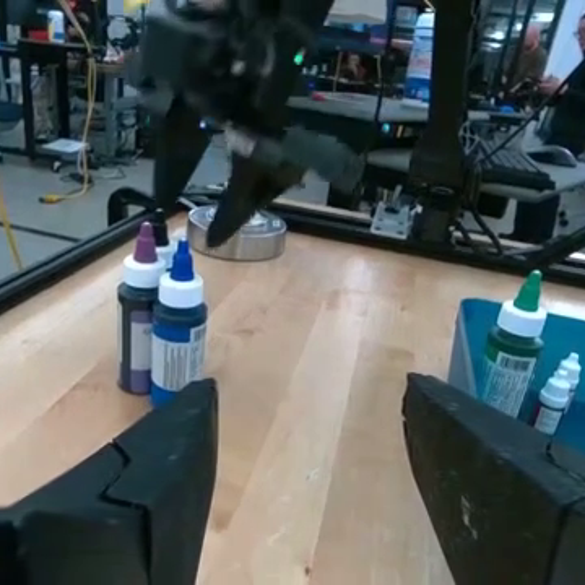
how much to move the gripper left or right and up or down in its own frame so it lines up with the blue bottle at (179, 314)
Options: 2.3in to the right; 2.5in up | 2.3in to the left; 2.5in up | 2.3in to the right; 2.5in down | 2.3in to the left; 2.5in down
2.3in to the left; 2.5in down
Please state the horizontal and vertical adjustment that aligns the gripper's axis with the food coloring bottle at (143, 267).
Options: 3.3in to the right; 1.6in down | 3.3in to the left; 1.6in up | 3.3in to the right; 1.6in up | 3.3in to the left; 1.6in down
3.3in to the left; 1.6in down
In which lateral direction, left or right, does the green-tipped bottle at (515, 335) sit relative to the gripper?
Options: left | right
right
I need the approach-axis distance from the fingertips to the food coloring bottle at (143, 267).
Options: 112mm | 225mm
225mm
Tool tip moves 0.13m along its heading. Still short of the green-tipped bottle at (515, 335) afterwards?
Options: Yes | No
Yes
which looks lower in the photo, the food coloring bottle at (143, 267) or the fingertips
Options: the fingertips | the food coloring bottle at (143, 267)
the fingertips
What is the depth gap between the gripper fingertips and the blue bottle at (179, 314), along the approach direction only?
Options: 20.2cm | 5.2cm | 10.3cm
20.2cm
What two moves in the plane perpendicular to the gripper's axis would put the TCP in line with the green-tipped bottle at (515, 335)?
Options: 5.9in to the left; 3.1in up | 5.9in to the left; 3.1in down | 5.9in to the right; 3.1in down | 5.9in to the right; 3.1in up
5.9in to the right; 3.1in down
